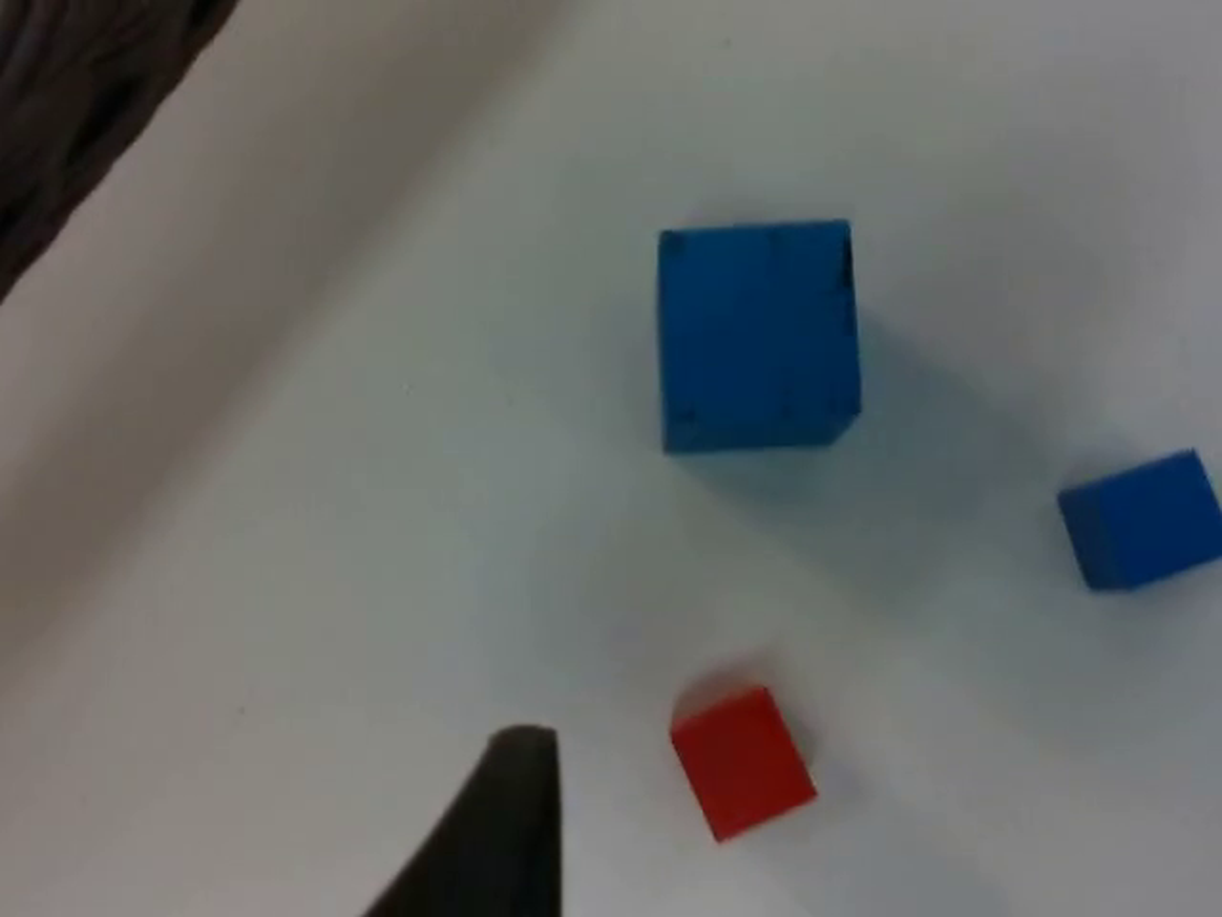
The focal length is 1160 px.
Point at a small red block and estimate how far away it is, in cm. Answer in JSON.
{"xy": [743, 763], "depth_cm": 29.5}
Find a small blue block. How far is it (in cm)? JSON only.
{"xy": [1144, 518], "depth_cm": 30.2}
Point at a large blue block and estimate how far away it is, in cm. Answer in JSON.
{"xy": [758, 335], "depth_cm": 28.8}
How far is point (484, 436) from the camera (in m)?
0.337
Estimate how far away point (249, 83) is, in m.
0.355
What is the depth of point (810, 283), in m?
0.290
